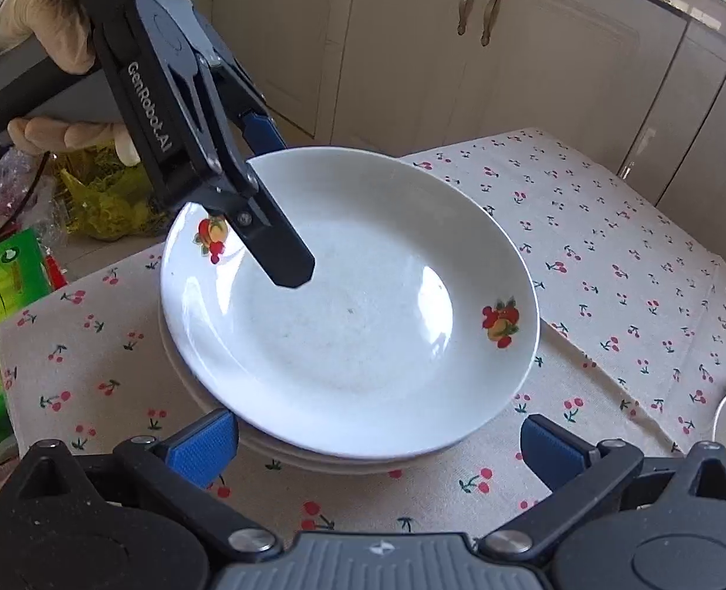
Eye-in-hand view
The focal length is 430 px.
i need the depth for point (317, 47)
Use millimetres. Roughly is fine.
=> 1093mm.
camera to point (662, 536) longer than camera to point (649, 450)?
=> No.
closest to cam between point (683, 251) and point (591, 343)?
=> Point (591, 343).
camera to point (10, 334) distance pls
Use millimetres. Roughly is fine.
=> 206mm.
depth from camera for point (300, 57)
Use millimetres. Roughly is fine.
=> 1162mm.
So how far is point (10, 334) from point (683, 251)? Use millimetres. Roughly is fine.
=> 583mm.
